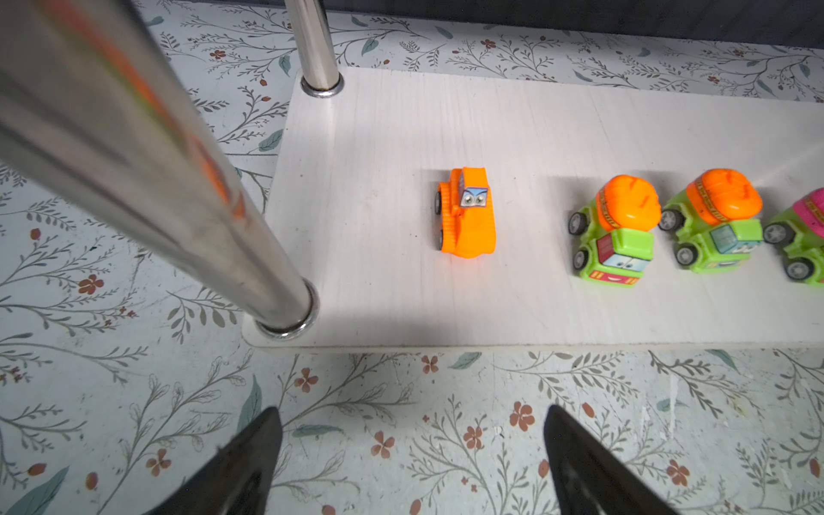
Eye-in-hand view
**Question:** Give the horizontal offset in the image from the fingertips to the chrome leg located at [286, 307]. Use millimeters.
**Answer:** 52 millimeters to the left, approximately.

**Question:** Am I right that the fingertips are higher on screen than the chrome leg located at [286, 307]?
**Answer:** No.

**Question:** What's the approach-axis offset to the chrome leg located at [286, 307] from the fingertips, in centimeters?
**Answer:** It's 3.9 centimeters.

